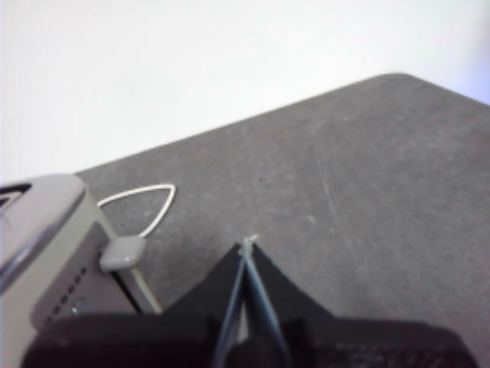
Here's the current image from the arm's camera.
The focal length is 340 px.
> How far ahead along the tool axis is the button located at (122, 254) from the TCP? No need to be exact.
The button located at (122, 254) lies ahead of the gripper tips, along the gripper axis, by 88 mm.
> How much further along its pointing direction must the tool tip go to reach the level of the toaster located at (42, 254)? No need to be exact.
Moving straight along its axis, the tool tip reaches the level of the toaster located at (42, 254) after 55 mm.
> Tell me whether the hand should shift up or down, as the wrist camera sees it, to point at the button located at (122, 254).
To aim directly at the button located at (122, 254), the end effector must shift, in its own camera frame, down.
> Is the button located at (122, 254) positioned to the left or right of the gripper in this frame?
To bring the tool in line with the button located at (122, 254), nudge it left.
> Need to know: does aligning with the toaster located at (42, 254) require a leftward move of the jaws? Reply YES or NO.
YES
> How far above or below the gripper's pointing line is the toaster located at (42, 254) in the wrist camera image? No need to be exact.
In the end effector frame, the vertical misalignment between the approach axis and the toaster located at (42, 254) is 37 mm down.
